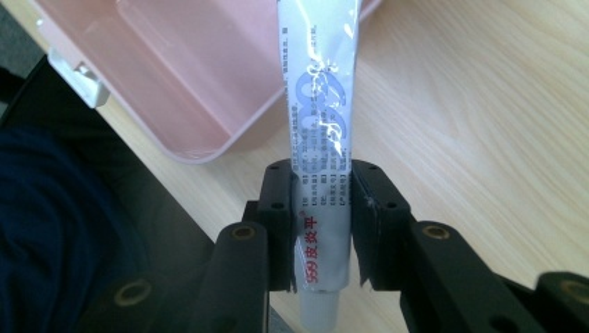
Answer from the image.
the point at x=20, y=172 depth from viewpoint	341 millimeters.
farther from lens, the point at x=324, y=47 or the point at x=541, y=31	The point at x=541, y=31.
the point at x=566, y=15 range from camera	250 millimeters.
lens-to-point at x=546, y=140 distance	260 millimeters.
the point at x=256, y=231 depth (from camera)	72 millimeters.
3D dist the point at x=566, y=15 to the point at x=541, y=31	21 millimeters.
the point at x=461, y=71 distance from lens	264 millimeters.
